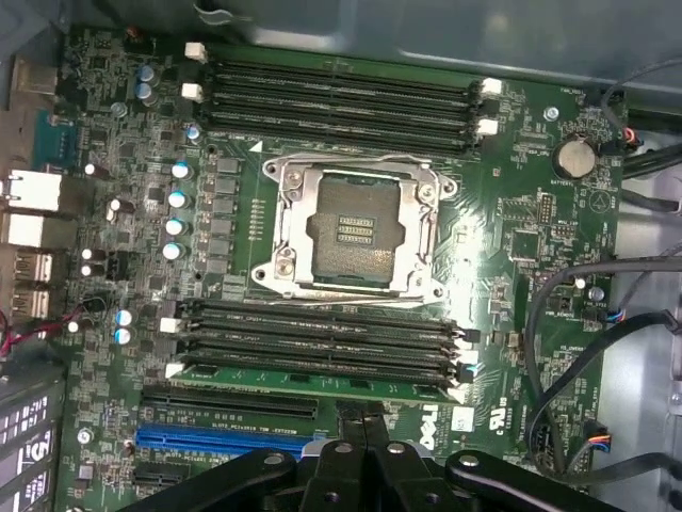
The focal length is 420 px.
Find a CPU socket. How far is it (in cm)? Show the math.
Position in the image: (354, 242)
Opposite edges: (352, 302), (356, 158)
Size in the image = sqrt((356 - 352)^2 + (302 - 158)^2) = 144 px
True size ≈ 7.6 cm
Depth = focal length * true size / size in the image = 420 * 7.6 / 144 = 22.2 cm
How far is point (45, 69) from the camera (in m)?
0.193
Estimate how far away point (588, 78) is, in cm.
22.1
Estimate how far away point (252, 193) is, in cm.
22.1
